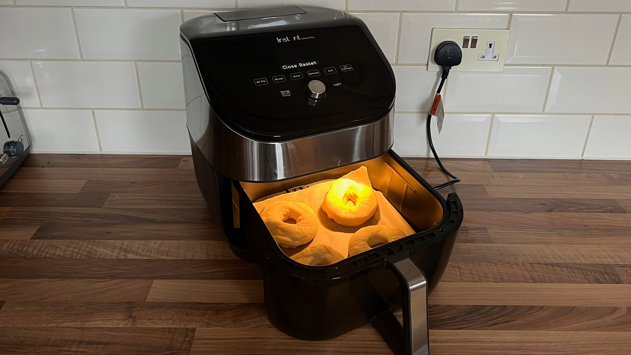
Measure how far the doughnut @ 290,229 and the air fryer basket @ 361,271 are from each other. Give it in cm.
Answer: 16.2
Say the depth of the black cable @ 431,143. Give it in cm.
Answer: 121.6
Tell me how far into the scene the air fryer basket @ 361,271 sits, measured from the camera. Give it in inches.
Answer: 29.5
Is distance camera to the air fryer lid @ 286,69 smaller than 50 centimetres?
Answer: No.
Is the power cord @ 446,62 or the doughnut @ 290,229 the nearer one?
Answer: doughnut
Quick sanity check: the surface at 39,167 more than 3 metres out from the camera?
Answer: No.
